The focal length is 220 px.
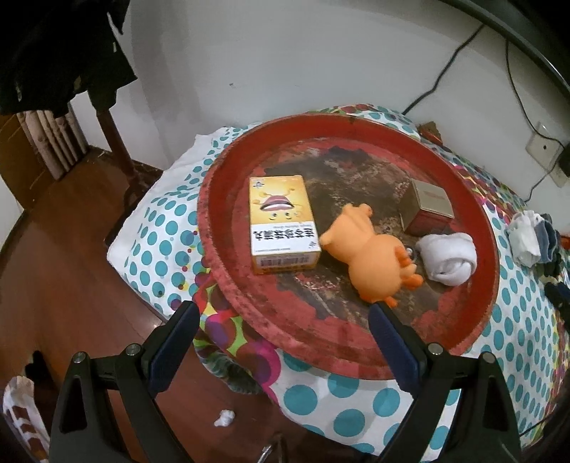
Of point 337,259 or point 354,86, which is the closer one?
point 337,259

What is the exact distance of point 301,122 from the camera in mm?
277

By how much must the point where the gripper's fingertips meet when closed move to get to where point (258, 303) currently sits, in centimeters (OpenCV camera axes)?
(-1.9, 1.3, 3.5)

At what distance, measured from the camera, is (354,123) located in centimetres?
28.3

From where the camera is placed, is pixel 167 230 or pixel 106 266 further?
pixel 106 266

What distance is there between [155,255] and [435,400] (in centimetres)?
38.5

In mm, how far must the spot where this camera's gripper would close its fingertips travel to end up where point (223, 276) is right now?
41

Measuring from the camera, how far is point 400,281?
0.135 meters

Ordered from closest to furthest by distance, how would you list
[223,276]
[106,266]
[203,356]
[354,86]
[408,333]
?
[408,333], [223,276], [203,356], [354,86], [106,266]

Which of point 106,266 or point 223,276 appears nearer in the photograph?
point 223,276

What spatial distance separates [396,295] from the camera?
172 millimetres

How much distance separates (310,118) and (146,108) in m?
0.866

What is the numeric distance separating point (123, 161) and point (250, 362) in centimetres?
95.2

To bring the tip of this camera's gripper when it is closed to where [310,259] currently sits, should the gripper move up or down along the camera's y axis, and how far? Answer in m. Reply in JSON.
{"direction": "up", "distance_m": 0.021}

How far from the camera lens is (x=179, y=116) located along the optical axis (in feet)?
2.182

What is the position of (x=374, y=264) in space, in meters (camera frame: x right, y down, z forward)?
(0.061, 0.016, 0.140)

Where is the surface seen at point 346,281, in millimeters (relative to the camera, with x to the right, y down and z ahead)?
(53, 34, 179)

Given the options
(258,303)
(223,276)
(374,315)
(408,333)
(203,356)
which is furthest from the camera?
(203,356)

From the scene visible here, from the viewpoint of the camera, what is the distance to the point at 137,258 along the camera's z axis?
1.060 feet

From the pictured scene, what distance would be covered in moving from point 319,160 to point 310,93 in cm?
28.7

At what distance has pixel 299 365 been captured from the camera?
14.1 centimetres

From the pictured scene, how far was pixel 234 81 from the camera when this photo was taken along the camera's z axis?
0.470 metres

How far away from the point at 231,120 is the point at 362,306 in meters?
0.645

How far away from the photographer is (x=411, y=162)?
0.281 metres

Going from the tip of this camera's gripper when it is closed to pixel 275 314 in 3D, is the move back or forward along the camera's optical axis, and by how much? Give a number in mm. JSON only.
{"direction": "forward", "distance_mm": 31}

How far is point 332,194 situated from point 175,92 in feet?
2.396

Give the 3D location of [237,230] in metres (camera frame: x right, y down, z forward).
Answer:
(-0.044, -0.011, 0.204)
